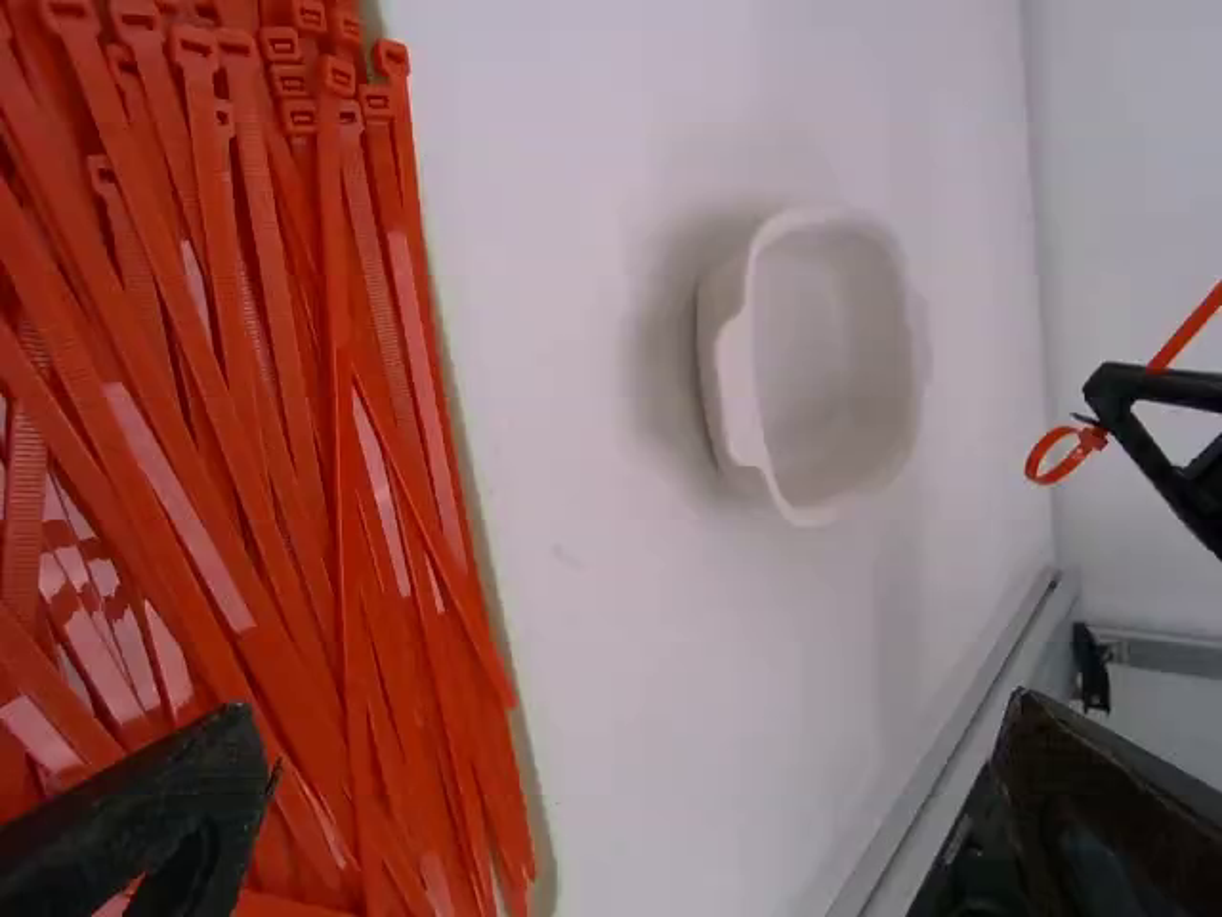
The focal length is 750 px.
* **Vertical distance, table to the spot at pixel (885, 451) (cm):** 3
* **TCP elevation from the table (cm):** 14
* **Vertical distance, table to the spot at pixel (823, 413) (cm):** 0
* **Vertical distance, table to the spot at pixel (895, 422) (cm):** 3
